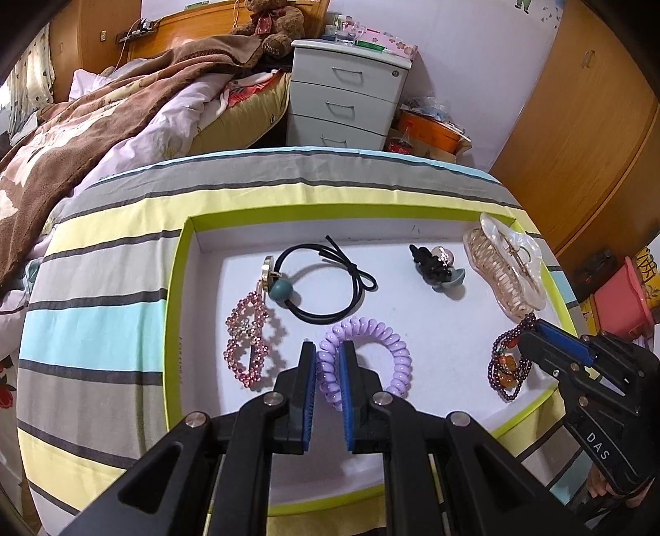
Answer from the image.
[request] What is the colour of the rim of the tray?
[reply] The rim of the tray is lime green.
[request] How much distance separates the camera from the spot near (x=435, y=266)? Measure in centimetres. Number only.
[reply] 15.6
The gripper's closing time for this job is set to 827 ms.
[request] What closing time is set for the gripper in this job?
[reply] The gripper's closing time is set to 827 ms.
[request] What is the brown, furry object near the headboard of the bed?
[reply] A teddy bear
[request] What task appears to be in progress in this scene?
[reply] The gripper appears to be handling hair ties and other small accessories in a shallow tray.
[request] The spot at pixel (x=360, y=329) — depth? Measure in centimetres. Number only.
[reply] 13.5
